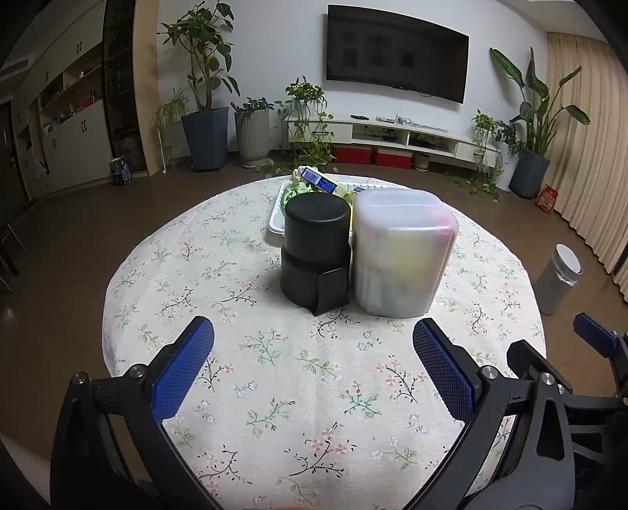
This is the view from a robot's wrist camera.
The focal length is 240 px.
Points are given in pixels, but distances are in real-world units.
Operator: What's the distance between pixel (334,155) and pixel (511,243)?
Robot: 1.56 m
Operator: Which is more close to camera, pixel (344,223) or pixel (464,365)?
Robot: Pixel (464,365)
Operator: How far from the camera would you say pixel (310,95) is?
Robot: 1.59 m
